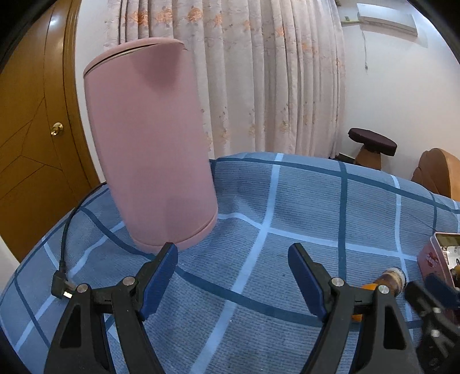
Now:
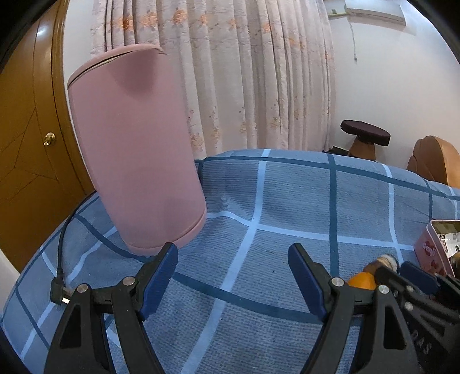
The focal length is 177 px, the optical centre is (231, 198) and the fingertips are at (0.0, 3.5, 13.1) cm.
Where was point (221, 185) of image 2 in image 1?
[233, 186]
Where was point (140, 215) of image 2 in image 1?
[152, 212]
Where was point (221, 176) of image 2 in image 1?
[233, 178]
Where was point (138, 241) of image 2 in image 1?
[146, 238]
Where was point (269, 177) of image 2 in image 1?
[282, 181]
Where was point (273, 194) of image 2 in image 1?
[285, 198]
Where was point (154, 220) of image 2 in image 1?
[164, 217]
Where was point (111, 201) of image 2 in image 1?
[123, 196]
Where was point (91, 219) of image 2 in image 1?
[98, 213]
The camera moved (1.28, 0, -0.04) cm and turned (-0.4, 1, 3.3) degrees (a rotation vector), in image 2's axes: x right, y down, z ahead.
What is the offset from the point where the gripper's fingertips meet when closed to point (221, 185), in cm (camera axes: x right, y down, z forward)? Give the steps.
Match in image 1: (233, 186)
Lens distortion: small
Without the rotation = (233, 186) rotated by (0.4, -1, -3.3) degrees = (229, 185)
Parallax in x = 229 - 221 = 8 px, too small to triangulate
Depth by eye ~ 27.5 cm
Right of the camera = (x - centre x) * depth / focal length = (221 - 231) * 27.5 / 177 = -1.6 cm
Down from the camera = (y - centre y) * depth / focal length = (185 - 198) * 27.5 / 177 = -2.0 cm
Offset = (right, down, depth) - fingertips = (-1.6, -2.0, 27.5) - (0.0, 3.5, 13.1) = (-1.6, -5.5, 14.4) cm
Between the fingers? no
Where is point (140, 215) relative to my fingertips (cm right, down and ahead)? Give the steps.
Match in image 1: (152, 212)
Lens distortion: too large to triangulate
Depth by eye ~ 17.1 cm
Right of the camera ~ -9.7 cm
Down from the camera ~ 1.8 cm
Offset = (right, down, depth) - fingertips = (-9.7, 1.8, 17.1) - (0.0, 3.5, 13.1) = (-9.7, -1.7, 4.0) cm
Between the fingers? no
